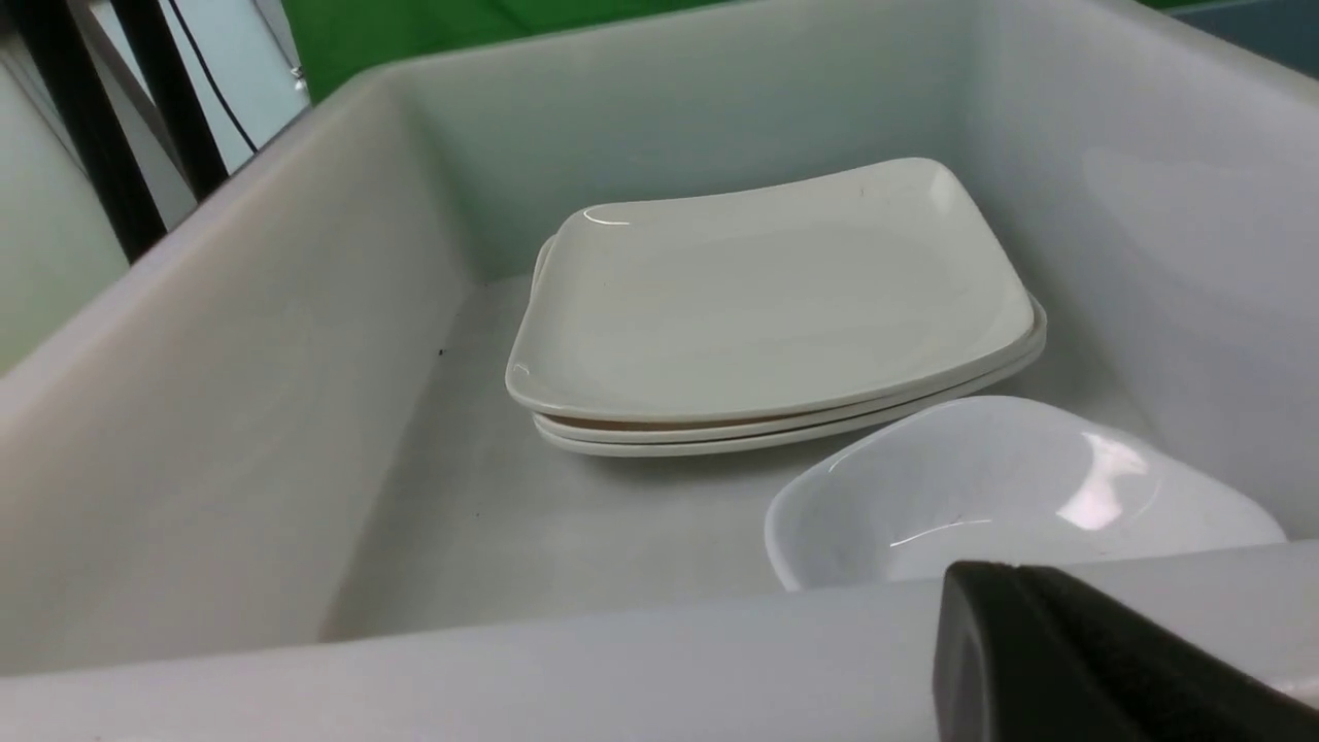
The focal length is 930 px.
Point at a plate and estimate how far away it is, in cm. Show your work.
Pixel: (812, 295)
Edge pixels: (517, 337), (1008, 262)
Size in the image = √((1008 − 517)² + (337 − 262)²) = 497 px
True size ≈ 23.8 cm
Distance from the camera = focal length × true size / size in the image = 930 × 23.8 / 497 = 44.5 cm
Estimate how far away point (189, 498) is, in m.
0.31
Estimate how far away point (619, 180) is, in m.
0.58
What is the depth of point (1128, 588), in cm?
13.8
